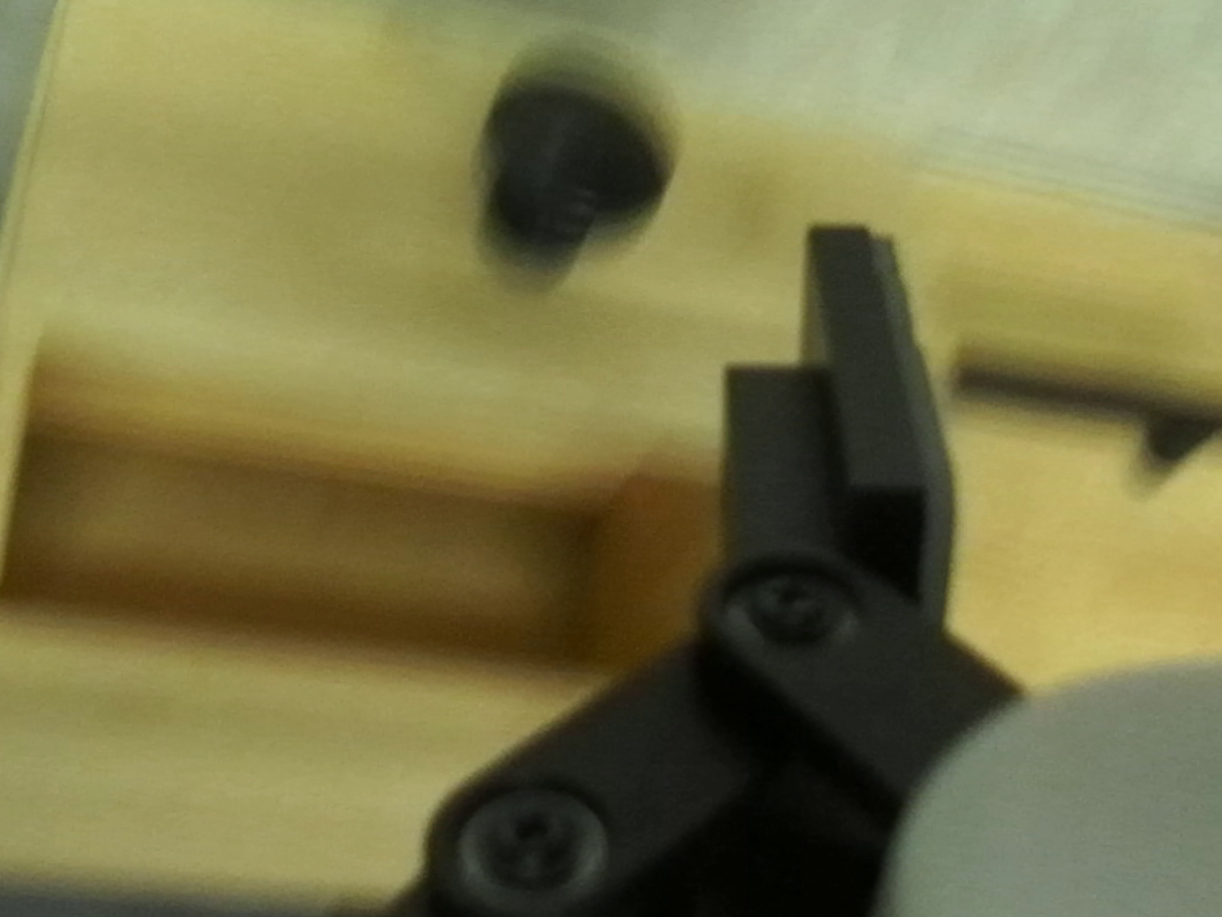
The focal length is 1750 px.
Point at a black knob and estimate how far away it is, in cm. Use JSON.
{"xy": [579, 151], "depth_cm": 27.2}
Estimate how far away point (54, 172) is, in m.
0.267
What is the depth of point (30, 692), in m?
0.355
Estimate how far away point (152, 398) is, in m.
0.406
